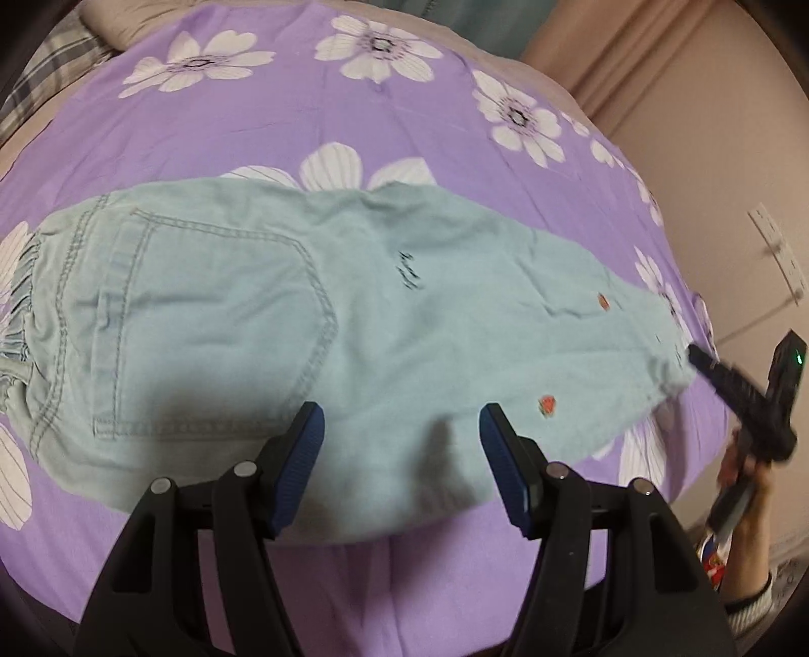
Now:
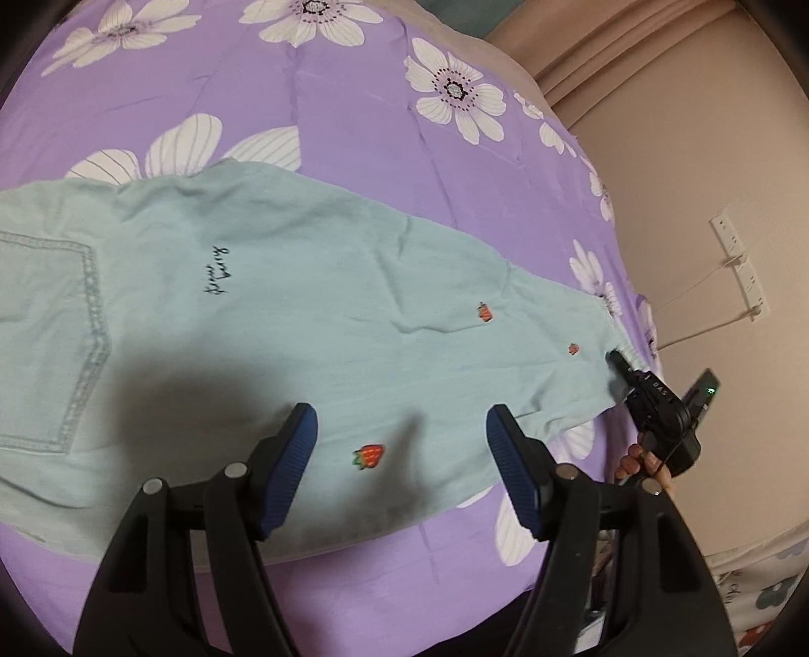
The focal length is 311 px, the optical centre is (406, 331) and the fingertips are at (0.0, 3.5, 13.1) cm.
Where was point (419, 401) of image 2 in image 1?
[570, 367]
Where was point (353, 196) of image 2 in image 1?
[496, 215]
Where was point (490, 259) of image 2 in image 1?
[592, 261]
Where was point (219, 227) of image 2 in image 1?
[404, 236]
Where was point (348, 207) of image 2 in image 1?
[494, 223]
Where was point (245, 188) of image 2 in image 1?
[428, 206]
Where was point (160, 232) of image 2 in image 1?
[358, 235]
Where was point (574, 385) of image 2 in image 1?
[666, 371]
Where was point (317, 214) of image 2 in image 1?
[476, 229]
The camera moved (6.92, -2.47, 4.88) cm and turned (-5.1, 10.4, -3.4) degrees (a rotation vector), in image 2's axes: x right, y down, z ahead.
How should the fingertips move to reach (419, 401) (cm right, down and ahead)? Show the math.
Match in image 1: (570, 367)
Lens distortion: too large to triangulate
Depth ≈ 18.2 cm
Right of the camera = (x - centre x) * depth / focal length = (419 - 406) * 18.2 / 311 = 0.8 cm
Down from the camera = (y - centre y) * depth / focal length = (401 - 331) * 18.2 / 311 = 4.1 cm
Offset = (right, down, depth) - fingertips = (0.8, 4.1, 18.2) - (0.0, 3.5, 13.1) = (0.8, 0.6, 5.1) cm
Between the fingers? no
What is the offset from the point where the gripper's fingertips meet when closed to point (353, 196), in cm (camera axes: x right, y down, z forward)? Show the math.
Match in image 1: (496, 215)
Lens distortion: too large to triangulate
Depth ≈ 18.4 cm
Right of the camera ≈ -3.4 cm
Down from the camera ≈ -8.6 cm
Offset = (right, down, depth) - fingertips = (-3.4, -8.6, 18.4) - (0.0, 3.5, 13.1) = (-3.4, -12.1, 5.3) cm
Between the fingers? no
